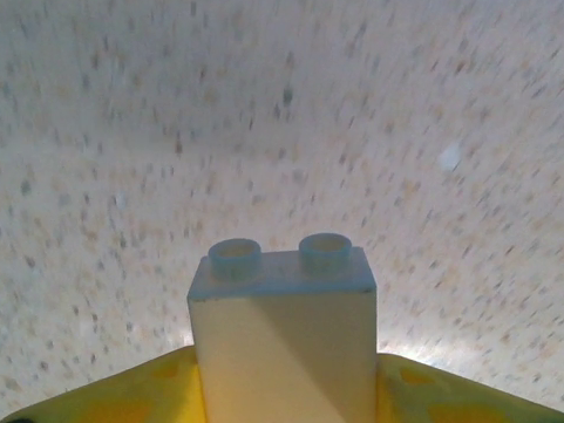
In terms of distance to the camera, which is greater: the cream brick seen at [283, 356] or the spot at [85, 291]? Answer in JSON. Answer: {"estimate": "spot at [85, 291]"}
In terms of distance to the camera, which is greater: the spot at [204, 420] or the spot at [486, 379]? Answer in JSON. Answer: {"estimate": "spot at [486, 379]"}
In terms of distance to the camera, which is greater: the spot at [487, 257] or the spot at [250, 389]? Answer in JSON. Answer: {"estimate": "spot at [487, 257]"}
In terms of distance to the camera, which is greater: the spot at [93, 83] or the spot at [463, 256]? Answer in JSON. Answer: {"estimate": "spot at [463, 256]"}
